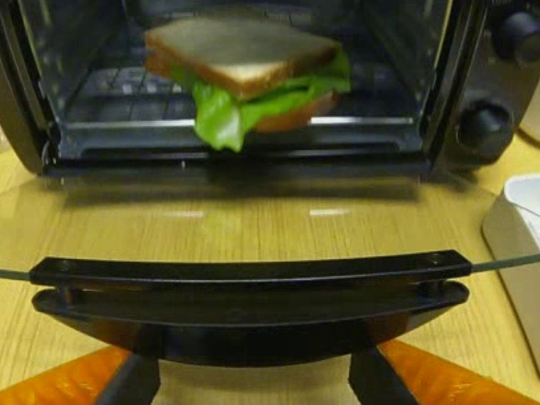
How far off is the spot at (149, 391) from whoever took this picture? Reply in plain English. 133 mm.
Depth reading at the spot at (104, 282)? Reply in plain English. 108 mm.
distance camera the spot at (102, 156)
Reply in plain English. I'd estimate 253 mm.
what is distance between the spot at (116, 274) and the spot at (260, 133)
Reply in plain English. About 165 mm, straight-line.
Looking at this photo, is the spot at (116, 274) farther from the camera than the spot at (260, 133)? Answer yes or no. No.
Say the depth of the spot at (193, 166). Reply in plain English. I'd say 258 mm.
Estimate how far the spot at (57, 174) lies from the spot at (149, 391) in the physical scene. Reply in plain English. I'd say 182 mm.
